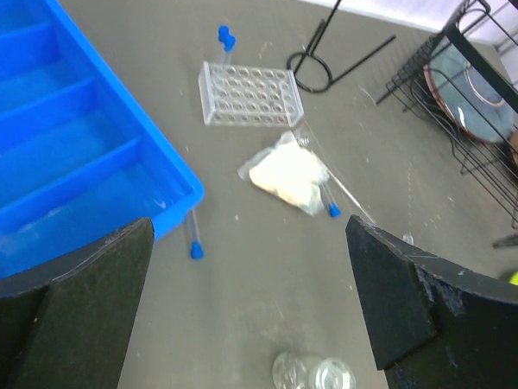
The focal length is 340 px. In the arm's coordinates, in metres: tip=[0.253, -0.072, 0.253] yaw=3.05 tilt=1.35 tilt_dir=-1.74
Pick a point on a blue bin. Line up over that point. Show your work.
Blue bin: pixel (70, 162)
Going straight down, the gripper lands at: (175, 298)
Offset right in the picture ≈ -0.129 m
Offset up in the picture ≈ 0.135 m
Picture right, in the arm's axes = (cos(yaw), sin(yaw)) = (cos(3.05), sin(3.05)) = (-0.996, 0.091)
Picture up, in the arm's axes = (-sin(yaw), cos(yaw)) = (-0.091, -0.996)
Move = offset right × picture right + offset up × picture up = -0.129 × (-0.996, 0.091) + 0.135 × (-0.091, -0.996) = (0.116, -0.146) m
Goal = tip + move = (0.253, -0.072) + (0.116, -0.146) = (0.369, -0.218) m
Distance to move = √(0.116² + (-0.146)²) = 0.186 m
Lined up to begin with (within 0.02 m)? 0.186 ≥ 0.02, so no
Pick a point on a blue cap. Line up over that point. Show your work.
Blue cap: pixel (196, 251)
Going straight down, the gripper lands at: (175, 298)
Offset right in the picture ≈ 0.017 m
Offset up in the picture ≈ 0.049 m
Picture right, in the arm's axes = (cos(yaw), sin(yaw)) = (cos(3.05), sin(3.05)) = (-0.996, 0.091)
Picture up, in the arm's axes = (-sin(yaw), cos(yaw)) = (-0.091, -0.996)
Move = offset right × picture right + offset up × picture up = 0.017 × (-0.996, 0.091) + 0.049 × (-0.091, -0.996) = (-0.021, -0.047) m
Goal = tip + move = (0.253, -0.072) + (-0.021, -0.047) = (0.232, -0.119) m
Distance to move = √((-0.021)² + (-0.047)²) = 0.051 m
Lined up to begin with (within 0.02 m)? 0.051 ≥ 0.02, so no
